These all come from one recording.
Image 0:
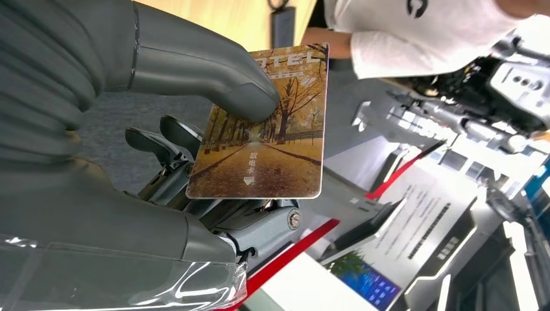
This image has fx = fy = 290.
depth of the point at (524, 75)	1.62 m
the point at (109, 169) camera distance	1.31 m
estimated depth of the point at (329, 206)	1.40 m
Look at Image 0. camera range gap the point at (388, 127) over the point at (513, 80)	2.00 m
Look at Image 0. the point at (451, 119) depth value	1.80 m
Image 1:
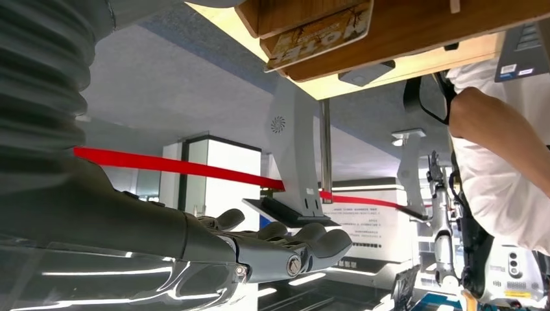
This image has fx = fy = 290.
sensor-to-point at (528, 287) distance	1.54 m
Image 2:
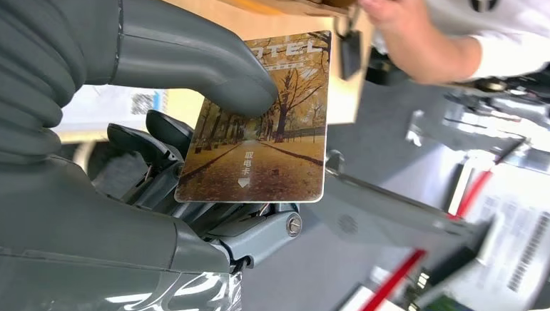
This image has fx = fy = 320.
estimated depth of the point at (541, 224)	7.02 m
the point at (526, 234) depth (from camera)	7.23 m
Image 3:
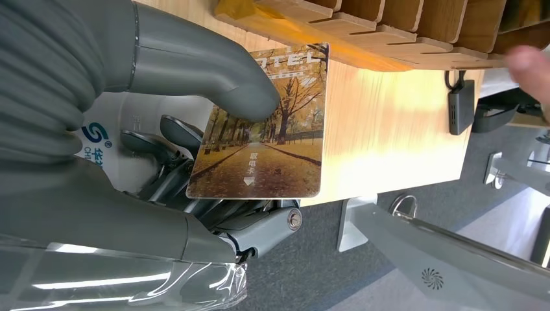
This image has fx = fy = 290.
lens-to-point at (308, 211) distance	1.39 m
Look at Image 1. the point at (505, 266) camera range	1.58 m
